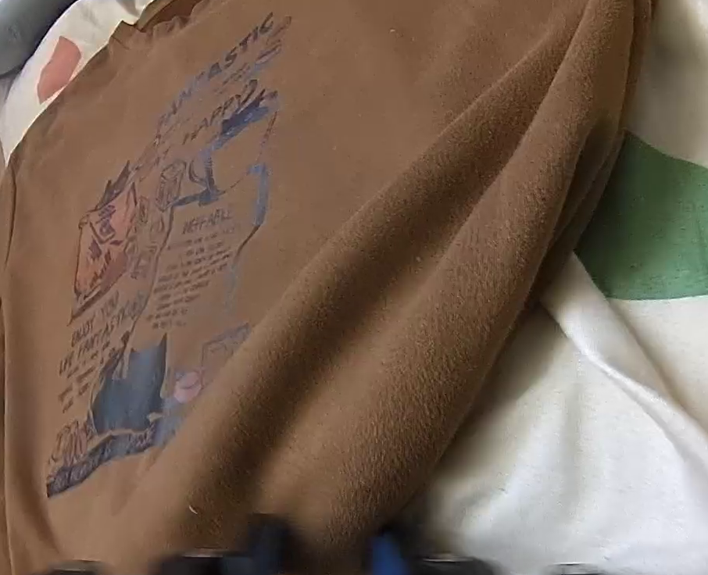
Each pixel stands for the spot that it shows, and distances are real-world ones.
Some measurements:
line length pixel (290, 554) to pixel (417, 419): 4.4 centimetres
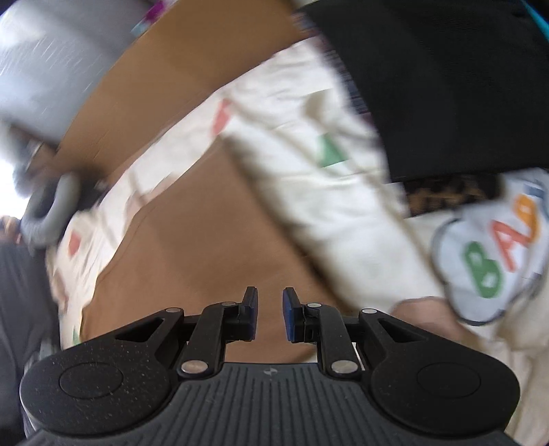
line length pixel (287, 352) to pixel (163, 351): 18.0 centimetres
